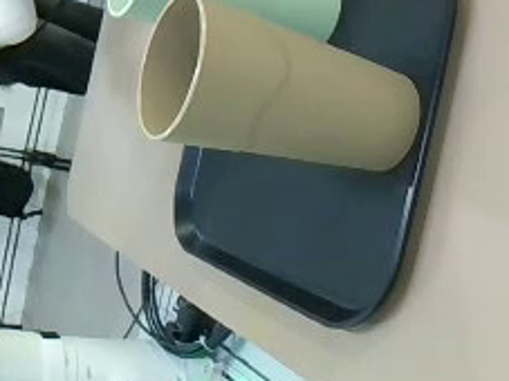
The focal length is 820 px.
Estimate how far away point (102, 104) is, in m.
1.069
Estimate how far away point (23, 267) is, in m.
4.509
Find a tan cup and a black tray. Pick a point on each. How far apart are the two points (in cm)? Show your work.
Tan cup: pixel (236, 81), depth: about 42.3 cm
Black tray: pixel (317, 236), depth: about 57.7 cm
Gap in the image plane: about 10.2 cm
Depth gap = 57.7 - 42.3 = 15.4 cm
Straight-line distance = sqrt(gap in the image plane^2 + depth gap^2) = sqrt(10.2^2 + 15.4^2) = 18.5 cm
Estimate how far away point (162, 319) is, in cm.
107.1
